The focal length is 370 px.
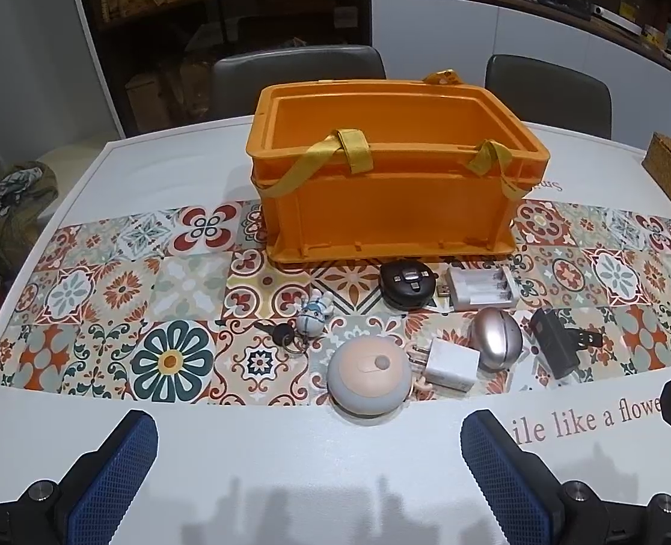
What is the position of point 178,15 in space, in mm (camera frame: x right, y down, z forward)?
(-679, -1205, 1280)

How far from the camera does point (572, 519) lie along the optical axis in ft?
0.176

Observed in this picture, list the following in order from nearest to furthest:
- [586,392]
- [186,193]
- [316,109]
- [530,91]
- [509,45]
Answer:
[586,392]
[316,109]
[186,193]
[530,91]
[509,45]

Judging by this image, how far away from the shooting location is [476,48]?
92.6 centimetres

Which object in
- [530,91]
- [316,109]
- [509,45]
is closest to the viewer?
[316,109]

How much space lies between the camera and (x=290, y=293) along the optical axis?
0.384 metres

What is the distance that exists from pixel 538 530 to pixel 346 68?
80.6cm

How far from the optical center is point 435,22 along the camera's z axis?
0.865 m

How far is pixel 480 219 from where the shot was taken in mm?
383

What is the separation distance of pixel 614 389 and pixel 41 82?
2014mm

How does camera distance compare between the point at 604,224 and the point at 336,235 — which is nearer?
the point at 336,235

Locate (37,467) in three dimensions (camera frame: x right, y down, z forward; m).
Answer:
(-0.299, 0.190, 0.242)

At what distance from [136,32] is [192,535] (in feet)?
4.913

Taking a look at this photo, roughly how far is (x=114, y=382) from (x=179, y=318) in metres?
0.099

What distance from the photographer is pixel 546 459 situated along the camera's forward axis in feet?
0.849

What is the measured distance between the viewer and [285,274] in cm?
40.4

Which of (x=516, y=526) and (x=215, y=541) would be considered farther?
(x=215, y=541)

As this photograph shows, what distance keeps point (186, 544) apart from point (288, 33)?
148.8 cm

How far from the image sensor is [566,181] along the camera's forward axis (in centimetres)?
54.5

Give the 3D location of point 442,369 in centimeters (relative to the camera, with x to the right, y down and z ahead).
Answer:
(9.2, 8.1, 29.8)

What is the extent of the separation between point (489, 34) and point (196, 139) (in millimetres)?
911

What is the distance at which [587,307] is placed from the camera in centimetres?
36.7
